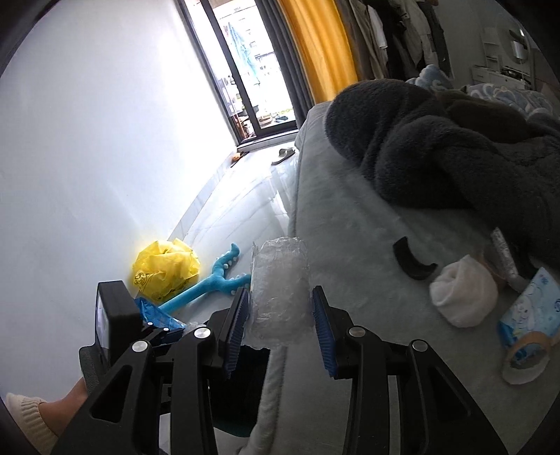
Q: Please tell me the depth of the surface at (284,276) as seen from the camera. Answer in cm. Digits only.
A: 11.8
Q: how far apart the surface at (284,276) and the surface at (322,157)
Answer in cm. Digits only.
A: 40.3
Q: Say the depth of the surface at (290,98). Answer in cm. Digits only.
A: 153.8
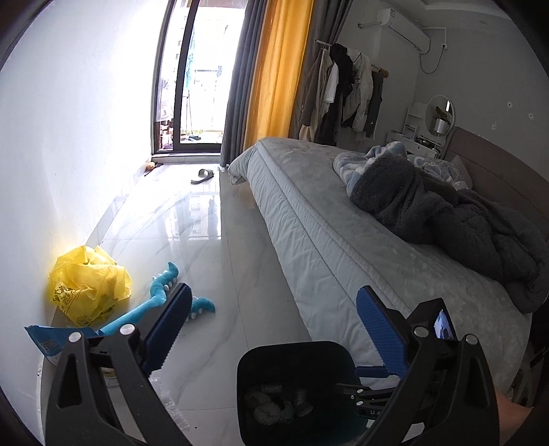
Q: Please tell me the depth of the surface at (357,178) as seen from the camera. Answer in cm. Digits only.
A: 47.3
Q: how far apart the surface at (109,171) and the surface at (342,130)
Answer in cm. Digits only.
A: 218.6
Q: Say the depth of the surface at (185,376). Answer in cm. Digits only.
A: 46.4
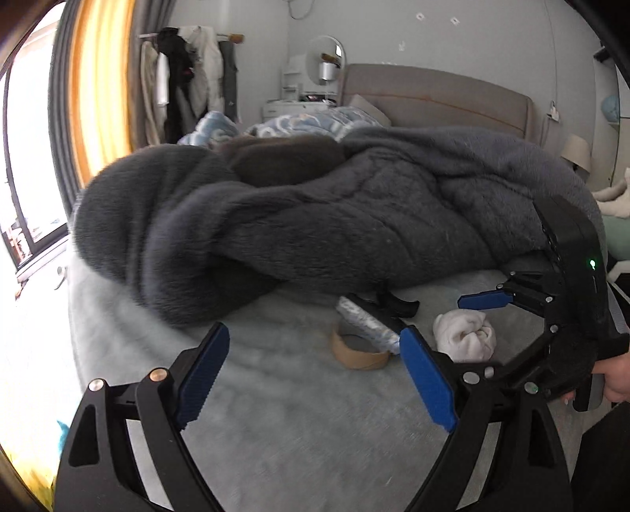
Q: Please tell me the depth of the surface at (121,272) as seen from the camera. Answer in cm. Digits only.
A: 20.4
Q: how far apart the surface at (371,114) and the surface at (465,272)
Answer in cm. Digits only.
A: 148.1
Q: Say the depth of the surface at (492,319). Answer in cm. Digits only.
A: 22.6
